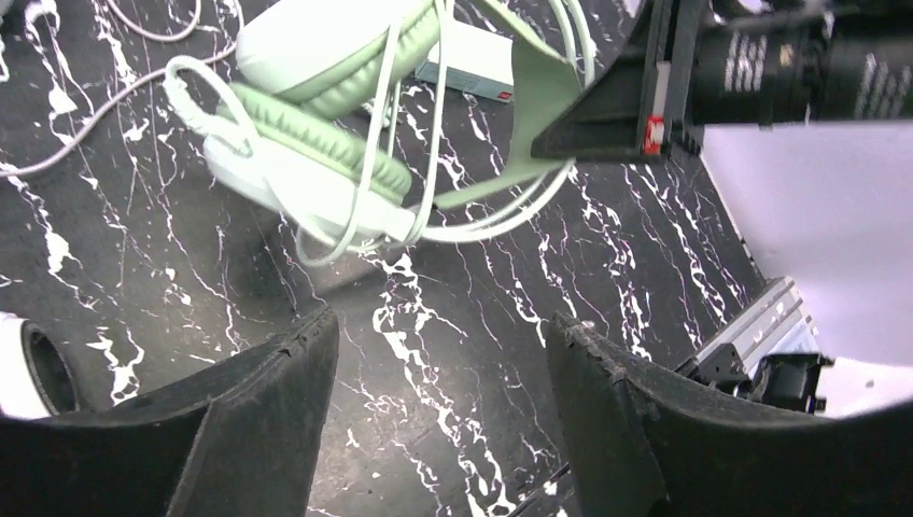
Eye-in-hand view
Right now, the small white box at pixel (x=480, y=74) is 15.1 inches from the gripper tips.
